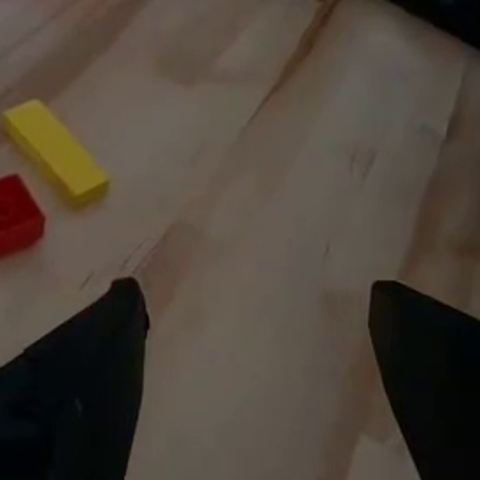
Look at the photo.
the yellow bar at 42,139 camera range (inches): 13
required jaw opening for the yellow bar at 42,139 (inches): 1
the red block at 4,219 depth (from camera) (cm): 28
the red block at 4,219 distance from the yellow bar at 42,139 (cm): 7
